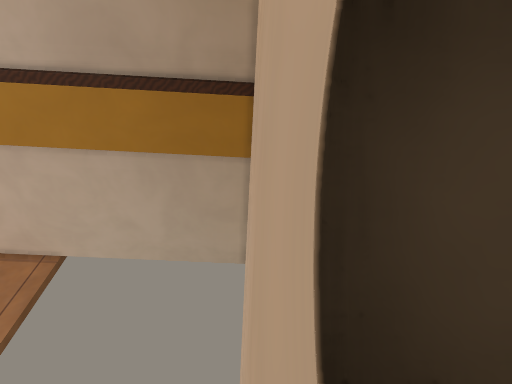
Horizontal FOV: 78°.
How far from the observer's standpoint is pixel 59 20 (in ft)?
3.973

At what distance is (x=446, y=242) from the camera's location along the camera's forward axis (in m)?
0.116

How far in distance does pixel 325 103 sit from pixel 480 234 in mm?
243

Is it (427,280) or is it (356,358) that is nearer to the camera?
(427,280)

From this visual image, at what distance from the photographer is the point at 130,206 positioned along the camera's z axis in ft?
5.675

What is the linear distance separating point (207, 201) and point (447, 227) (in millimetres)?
1625

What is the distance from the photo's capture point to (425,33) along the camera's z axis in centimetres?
13.8

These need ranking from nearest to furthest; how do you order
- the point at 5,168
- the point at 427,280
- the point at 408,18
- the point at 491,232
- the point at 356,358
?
the point at 491,232 → the point at 427,280 → the point at 408,18 → the point at 356,358 → the point at 5,168

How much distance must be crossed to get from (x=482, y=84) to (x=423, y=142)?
0.117 ft

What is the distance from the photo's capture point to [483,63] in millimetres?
102

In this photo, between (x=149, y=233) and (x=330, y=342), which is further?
(x=149, y=233)

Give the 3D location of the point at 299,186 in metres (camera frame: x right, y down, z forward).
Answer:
(0.004, 0.000, 0.026)

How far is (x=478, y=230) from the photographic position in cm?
10.0

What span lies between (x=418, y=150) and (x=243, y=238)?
1.753 meters

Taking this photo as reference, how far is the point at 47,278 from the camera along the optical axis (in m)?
1.832

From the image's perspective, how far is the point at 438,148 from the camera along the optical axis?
124 mm

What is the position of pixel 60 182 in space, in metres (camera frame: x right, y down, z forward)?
(-1.024, -0.050, 1.642)

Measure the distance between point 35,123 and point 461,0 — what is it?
171.0 centimetres

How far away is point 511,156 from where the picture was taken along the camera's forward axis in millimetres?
89

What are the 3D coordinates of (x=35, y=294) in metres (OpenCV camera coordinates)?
(-1.218, 0.566, 1.733)

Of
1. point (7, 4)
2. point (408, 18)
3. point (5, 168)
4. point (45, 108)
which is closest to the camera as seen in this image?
point (408, 18)

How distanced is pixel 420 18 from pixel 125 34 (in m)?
1.357
